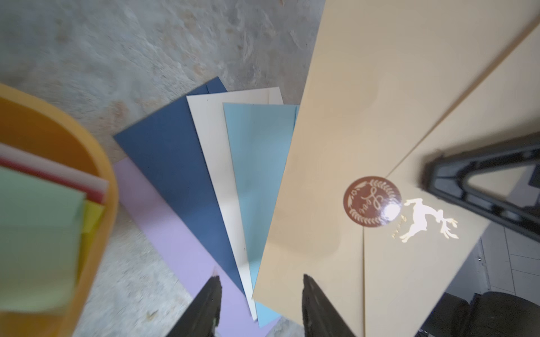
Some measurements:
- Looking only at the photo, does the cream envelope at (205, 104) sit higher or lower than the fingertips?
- higher
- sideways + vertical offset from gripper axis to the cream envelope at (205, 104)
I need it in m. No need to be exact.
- 0.06 m left, 0.06 m up
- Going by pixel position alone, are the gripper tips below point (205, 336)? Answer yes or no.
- no
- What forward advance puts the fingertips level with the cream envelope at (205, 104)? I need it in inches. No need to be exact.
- 5 in
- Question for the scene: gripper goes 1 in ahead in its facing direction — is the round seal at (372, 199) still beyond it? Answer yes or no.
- yes
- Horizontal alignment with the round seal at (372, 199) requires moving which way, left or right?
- right
